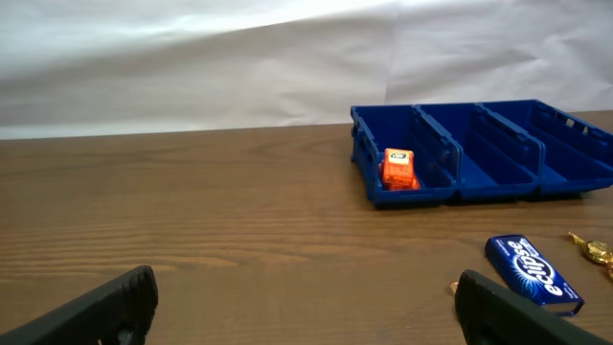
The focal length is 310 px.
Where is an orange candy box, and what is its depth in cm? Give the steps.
Position in the image: (399, 168)
Endpoints: (380, 170), (413, 168)
Span in the image = √((413 − 380)² + (170 − 168)²) = 33 px
Actual span ≈ 4.0 cm
Depth = focal length × actual span ÷ span in the image = 310 × 4.0 ÷ 33 = 37.6 cm
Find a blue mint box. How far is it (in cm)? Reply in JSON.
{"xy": [533, 273], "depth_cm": 27.3}
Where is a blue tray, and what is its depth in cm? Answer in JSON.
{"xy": [412, 195], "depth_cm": 37.1}
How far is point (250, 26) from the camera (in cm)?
51.8
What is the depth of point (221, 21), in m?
0.513
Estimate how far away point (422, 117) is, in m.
0.429
